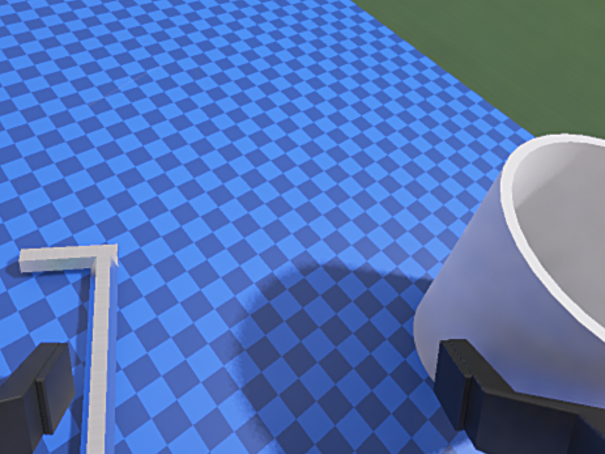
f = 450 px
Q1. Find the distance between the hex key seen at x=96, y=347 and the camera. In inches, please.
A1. About 5.5 in

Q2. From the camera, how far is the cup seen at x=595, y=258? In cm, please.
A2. About 16.5 cm

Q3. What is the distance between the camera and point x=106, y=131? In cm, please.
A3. About 19.8 cm

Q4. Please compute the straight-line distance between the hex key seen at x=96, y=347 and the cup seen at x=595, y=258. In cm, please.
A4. About 16.8 cm

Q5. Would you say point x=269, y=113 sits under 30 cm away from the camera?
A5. Yes

